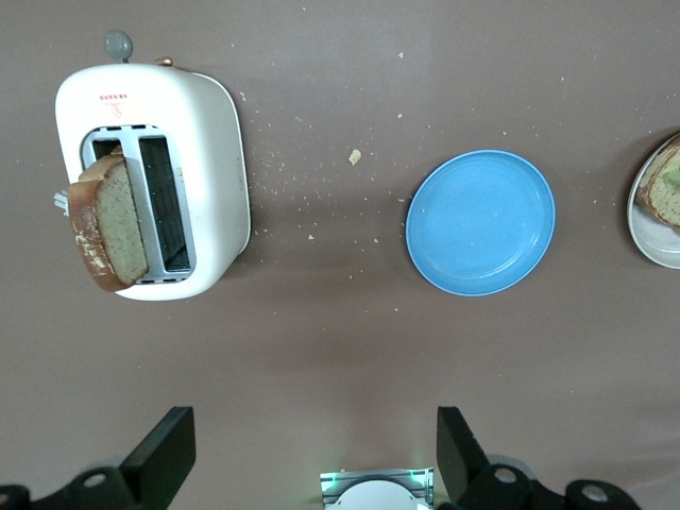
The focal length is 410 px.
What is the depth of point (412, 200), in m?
0.55
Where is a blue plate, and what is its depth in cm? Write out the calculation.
Pixel: (480, 222)
Opposite edges: (425, 277), (535, 168)
Size in the image = √((535 − 425)² + (277 − 168)²) = 155 px
Actual size ≈ 19.9 cm
Depth = focal length × actual size / size in the image = 410 × 19.9 / 155 = 52.6 cm
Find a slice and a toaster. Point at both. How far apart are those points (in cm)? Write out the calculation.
Slice: pixel (102, 211), depth ≈ 32.8 cm
Toaster: pixel (171, 117), depth ≈ 36.0 cm
Offset across the image ≈ 9.7 cm
Depth offset = 36.0 − 32.8 = 3.2 cm
Total distance = √(offset across the image² + depth offset²) = √(9.7² + 3.2²) = 10.2 cm
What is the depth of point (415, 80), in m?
0.50
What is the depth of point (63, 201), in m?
0.52
